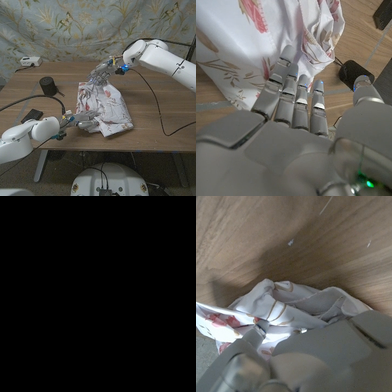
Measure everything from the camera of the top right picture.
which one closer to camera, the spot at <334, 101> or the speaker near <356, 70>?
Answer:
speaker near <356, 70>
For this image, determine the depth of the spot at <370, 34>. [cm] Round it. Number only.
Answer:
39
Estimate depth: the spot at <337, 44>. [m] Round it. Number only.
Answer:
0.35
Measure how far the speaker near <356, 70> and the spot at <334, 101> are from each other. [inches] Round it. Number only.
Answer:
8
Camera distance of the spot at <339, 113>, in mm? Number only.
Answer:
661
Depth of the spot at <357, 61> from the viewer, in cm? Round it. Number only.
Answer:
44
